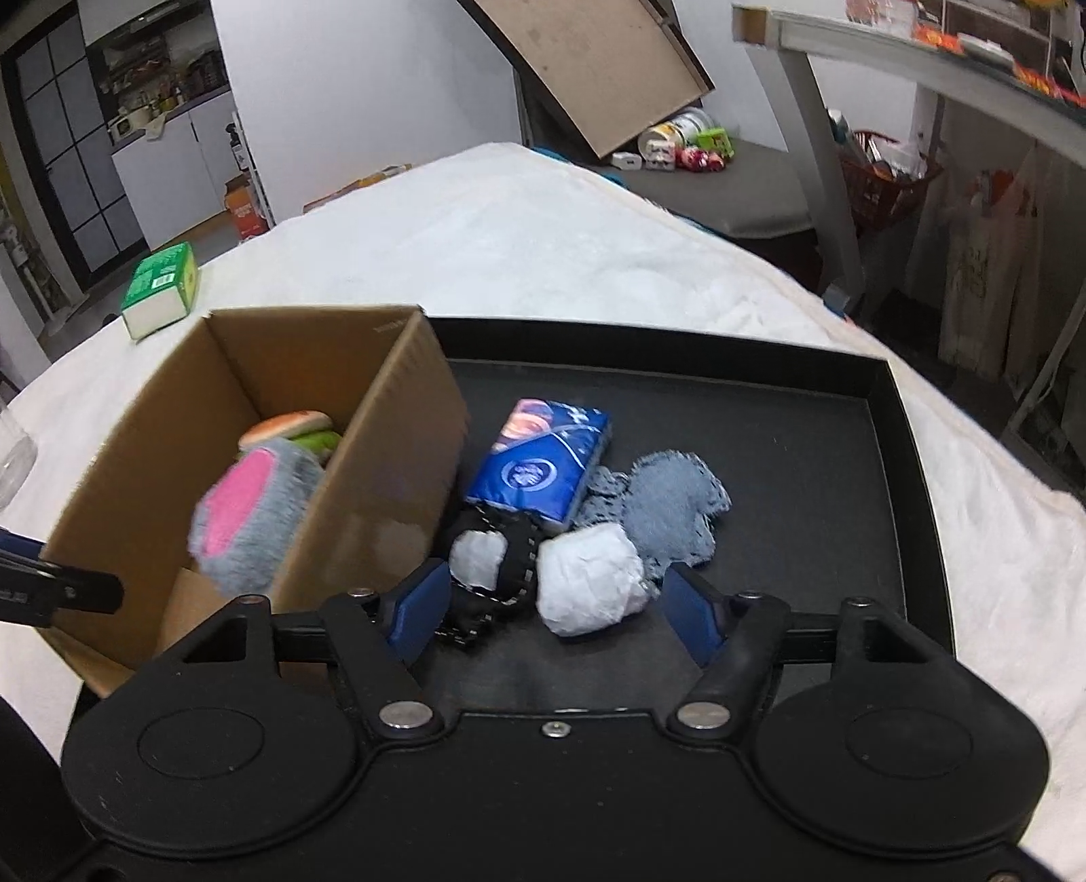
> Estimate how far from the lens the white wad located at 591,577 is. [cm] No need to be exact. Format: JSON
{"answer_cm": 18}
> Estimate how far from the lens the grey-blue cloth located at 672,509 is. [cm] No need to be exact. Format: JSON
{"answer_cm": 21}
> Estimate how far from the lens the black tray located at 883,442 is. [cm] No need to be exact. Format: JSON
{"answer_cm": 23}
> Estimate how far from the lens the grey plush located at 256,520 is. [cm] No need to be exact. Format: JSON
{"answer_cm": 15}
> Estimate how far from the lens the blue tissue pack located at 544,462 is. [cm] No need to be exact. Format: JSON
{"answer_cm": 23}
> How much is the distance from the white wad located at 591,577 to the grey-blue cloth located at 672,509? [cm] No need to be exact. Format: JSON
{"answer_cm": 5}
